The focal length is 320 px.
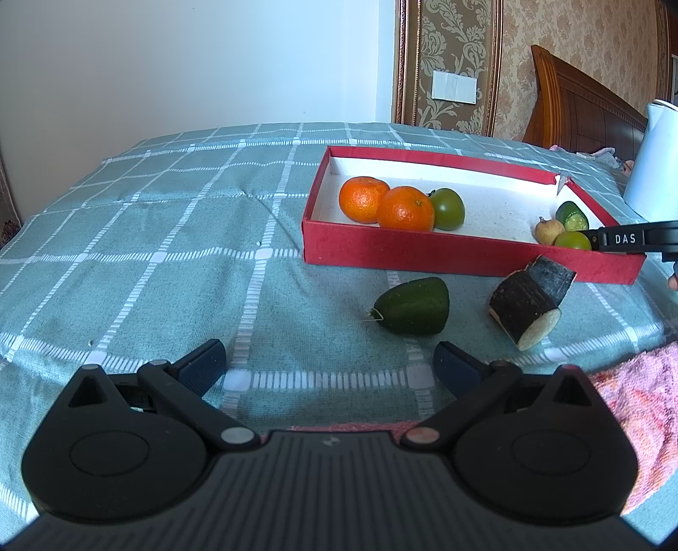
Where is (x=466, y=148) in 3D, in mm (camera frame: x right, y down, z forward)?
(246, -216, 503)

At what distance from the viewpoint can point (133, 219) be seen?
0.271 m

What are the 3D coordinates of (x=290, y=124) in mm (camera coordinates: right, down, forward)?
(-81, -294, 599)

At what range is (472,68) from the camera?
76.3cm

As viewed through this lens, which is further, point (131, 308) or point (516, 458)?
point (131, 308)

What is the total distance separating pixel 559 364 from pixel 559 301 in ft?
0.123

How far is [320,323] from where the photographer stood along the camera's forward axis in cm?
17.2

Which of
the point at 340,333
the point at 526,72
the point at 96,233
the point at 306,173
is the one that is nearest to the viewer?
the point at 340,333

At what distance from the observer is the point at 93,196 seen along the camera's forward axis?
12.91 inches

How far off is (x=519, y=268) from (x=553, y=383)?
0.143m

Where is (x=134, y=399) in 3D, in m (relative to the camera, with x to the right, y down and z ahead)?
(-0.064, 0.043, 0.082)

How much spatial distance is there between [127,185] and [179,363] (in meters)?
0.358

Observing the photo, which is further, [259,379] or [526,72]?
[526,72]

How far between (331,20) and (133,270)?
829 mm

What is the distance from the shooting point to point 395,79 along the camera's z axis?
730mm

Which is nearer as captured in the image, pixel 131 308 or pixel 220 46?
pixel 131 308

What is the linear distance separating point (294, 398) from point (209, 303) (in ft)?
0.274

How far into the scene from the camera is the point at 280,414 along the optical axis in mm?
127

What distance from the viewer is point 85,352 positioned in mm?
141

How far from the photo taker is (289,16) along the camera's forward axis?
633 mm

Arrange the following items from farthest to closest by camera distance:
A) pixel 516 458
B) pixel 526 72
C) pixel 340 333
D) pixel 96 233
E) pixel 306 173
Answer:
1. pixel 526 72
2. pixel 306 173
3. pixel 96 233
4. pixel 340 333
5. pixel 516 458

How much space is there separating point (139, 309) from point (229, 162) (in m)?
0.284

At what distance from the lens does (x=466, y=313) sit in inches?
6.96
